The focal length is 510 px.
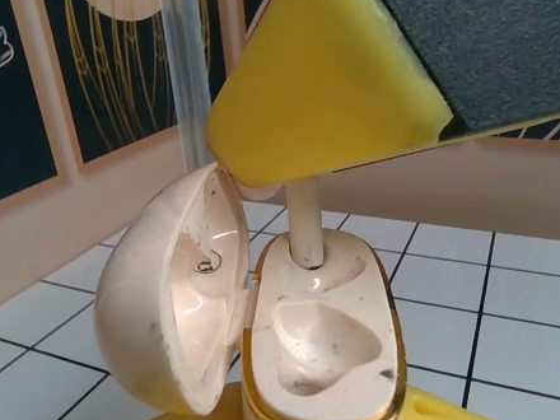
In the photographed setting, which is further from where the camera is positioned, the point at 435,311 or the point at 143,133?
the point at 143,133

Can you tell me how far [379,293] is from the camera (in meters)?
0.08

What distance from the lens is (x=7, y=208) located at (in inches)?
22.52

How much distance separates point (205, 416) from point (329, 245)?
38mm

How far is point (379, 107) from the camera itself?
0.07m

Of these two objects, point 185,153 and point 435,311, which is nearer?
point 435,311

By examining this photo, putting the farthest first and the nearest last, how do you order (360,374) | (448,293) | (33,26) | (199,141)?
(199,141), (33,26), (448,293), (360,374)

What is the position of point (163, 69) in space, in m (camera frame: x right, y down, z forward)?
(-0.179, -0.217, 0.794)

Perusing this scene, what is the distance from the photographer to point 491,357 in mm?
433

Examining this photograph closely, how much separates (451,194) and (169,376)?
0.71 metres

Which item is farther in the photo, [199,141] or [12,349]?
[199,141]

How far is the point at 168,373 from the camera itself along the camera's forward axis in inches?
2.40

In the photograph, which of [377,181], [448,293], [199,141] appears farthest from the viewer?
[199,141]

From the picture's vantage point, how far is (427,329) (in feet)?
1.57

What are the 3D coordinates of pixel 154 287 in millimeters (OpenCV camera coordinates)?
(-15, 9, 59)

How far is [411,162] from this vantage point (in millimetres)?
732

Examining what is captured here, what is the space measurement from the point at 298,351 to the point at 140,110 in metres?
0.73

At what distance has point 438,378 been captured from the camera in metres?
0.41

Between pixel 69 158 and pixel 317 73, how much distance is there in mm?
634

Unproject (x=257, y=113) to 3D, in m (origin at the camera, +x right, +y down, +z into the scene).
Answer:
(-0.003, -0.015, 0.080)

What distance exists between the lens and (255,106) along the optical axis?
8.0cm

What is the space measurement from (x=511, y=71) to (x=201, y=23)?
0.79 meters

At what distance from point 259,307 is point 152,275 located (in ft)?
0.07
